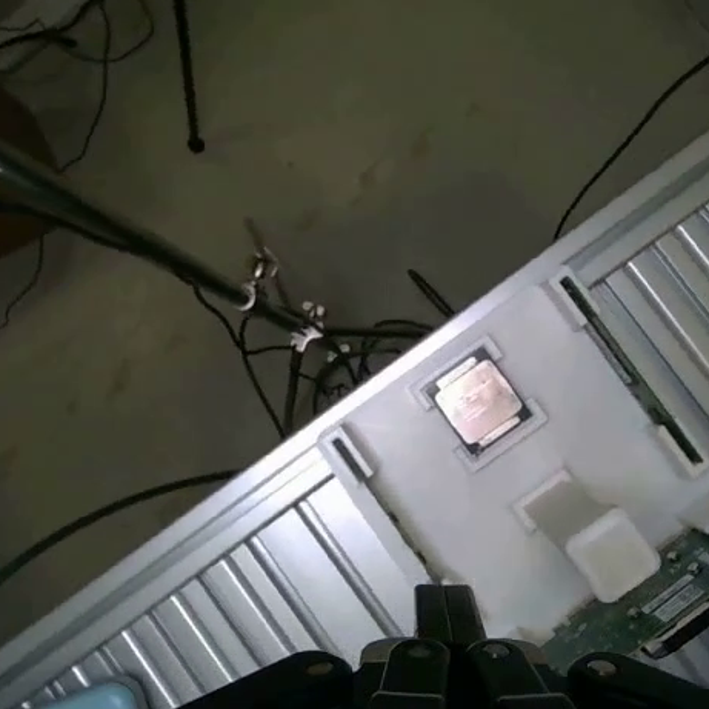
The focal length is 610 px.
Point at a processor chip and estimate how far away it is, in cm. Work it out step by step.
Pixel: (479, 405)
Edge pixels: (455, 369), (502, 436)
Size in the image = √((502 - 455)² + (436 - 369)²) = 82 px
True size ≈ 5.0 cm
Distance = focal length · true size / size in the image = 610 · 5.0 / 82 = 37.2 cm
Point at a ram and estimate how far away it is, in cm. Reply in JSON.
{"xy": [632, 371], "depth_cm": 35.7}
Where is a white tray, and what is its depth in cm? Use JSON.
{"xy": [417, 462], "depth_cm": 38.0}
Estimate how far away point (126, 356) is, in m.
1.281
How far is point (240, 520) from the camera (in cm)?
39.2
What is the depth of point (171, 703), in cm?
38.8
